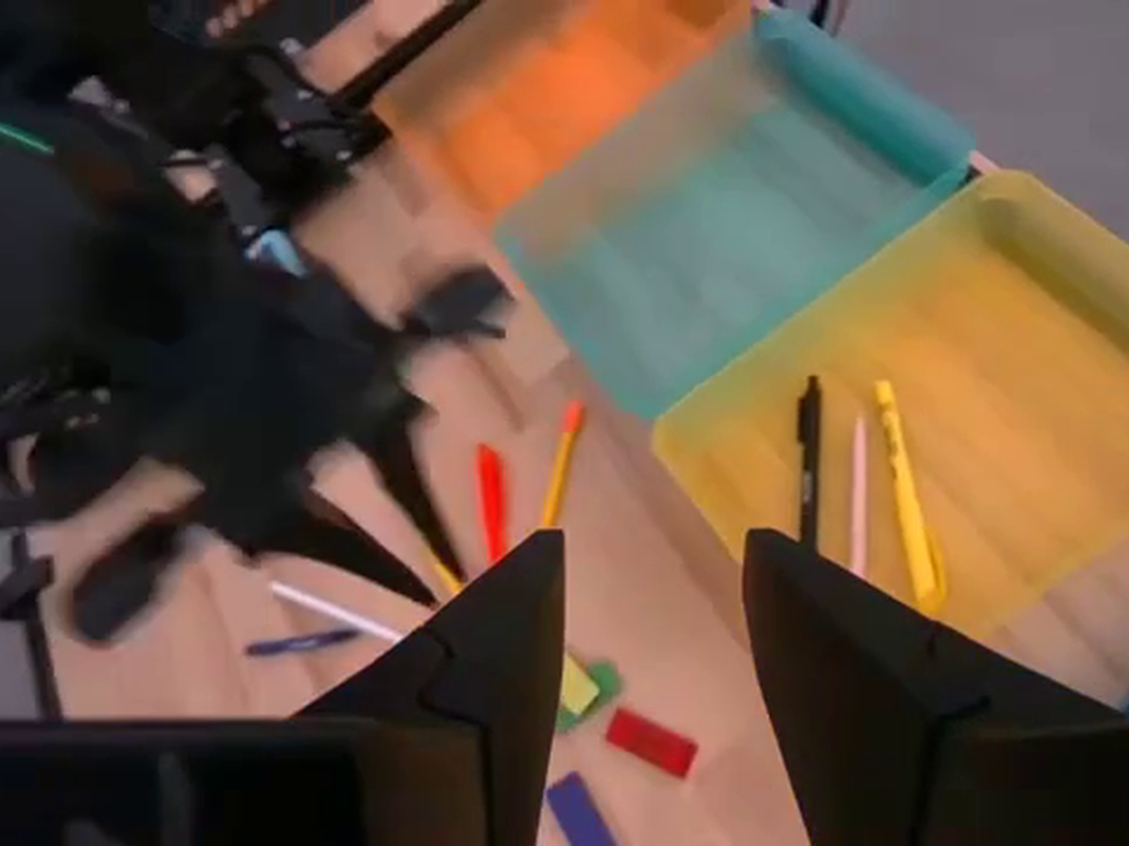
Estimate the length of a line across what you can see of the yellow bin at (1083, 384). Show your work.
True size ≈ 19.5 cm
Edge pixels: (868, 263), (1087, 558)
Size in pixels = sqrt((1087 - 868)^2 + (558 - 263)^2) = 367 px
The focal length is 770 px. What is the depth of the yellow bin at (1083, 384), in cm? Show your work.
Depth = focal length * true size / size in pixels = 770 * 19.5 / 367 = 40.9 cm
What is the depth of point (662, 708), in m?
0.43
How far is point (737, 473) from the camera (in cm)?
46.9
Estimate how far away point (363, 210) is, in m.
0.67
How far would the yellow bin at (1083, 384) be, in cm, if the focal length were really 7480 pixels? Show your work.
Depth = focal length * true size / size in pixels = 7480 * 19.5 / 367 = 397.4 cm
